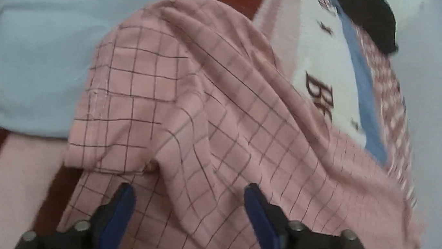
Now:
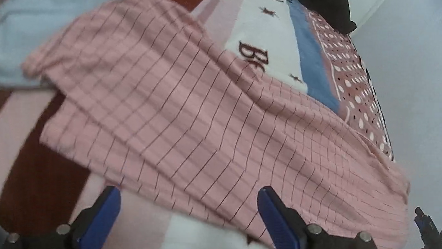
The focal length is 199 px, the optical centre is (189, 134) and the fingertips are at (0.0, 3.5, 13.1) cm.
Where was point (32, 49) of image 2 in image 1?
[33, 69]
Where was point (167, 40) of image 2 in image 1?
[238, 74]
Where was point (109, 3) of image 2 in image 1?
[153, 5]
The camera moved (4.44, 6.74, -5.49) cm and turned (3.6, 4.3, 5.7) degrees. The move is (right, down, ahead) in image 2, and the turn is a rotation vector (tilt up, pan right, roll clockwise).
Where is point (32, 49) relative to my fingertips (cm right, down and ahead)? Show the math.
In image 1: (33, 69)
Lens distortion: too large to triangulate
Depth ≈ 15.5 cm
Right of the camera ≈ -17.6 cm
Down from the camera ≈ -9.5 cm
From the fingertips = (right, down, depth) - fingertips = (-17.6, -9.5, 15.5) - (0.0, 3.5, 13.1) = (-17.6, -13.0, 2.4) cm
Would the fingertips close on that exact spot? no
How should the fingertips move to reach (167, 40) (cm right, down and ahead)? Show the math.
In image 1: (238, 74)
Lens distortion: small
With the camera's turn undone = (238, 74) rotated by (-3.6, -4.3, -5.7) degrees = (216, 84)
Parallax in x = 216 - 167 = 49 px
Pixels from centre = 216 - 189 = 27 px
Depth = (focal length * move right - pixels from centre * move ahead) / parallax = (199 * 4.44 - 27 * (-5.49)) / 49 = (883.56 - (-148.23)) / 49 = 1031.79 / 49 = 21.1 cm
Right of the camera ≈ -2.5 cm
Down from the camera ≈ -10.9 cm
From the fingertips = (right, down, depth) - fingertips = (-2.5, -10.9, 21.1) - (0.0, 3.5, 13.1) = (-2.5, -14.4, 8.0) cm
Would the fingertips close on that exact spot? no
